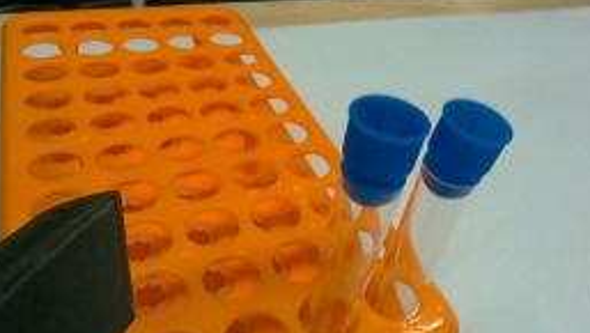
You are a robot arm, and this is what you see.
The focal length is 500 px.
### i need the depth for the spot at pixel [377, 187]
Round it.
Around 10 centimetres.

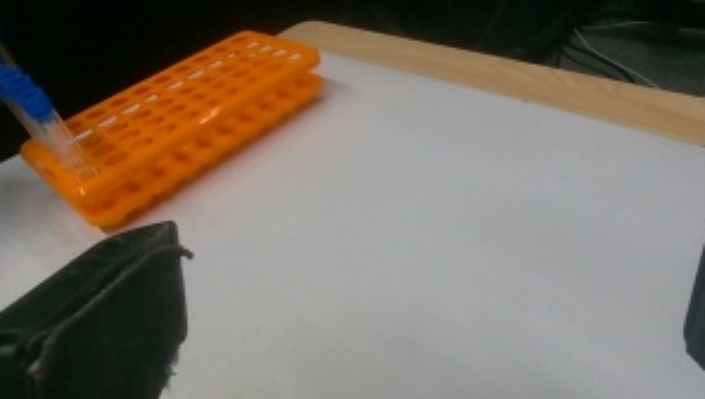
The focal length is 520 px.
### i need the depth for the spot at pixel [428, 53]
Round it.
Around 58 centimetres.

